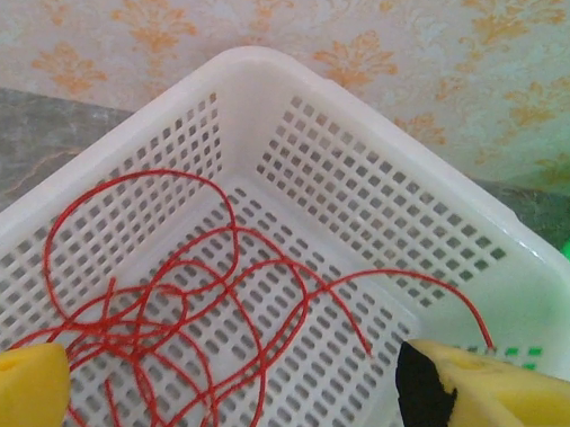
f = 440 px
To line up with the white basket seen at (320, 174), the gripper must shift right.
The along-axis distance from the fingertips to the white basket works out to 9.0 inches.
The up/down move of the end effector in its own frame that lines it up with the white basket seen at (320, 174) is 2.0 inches down.
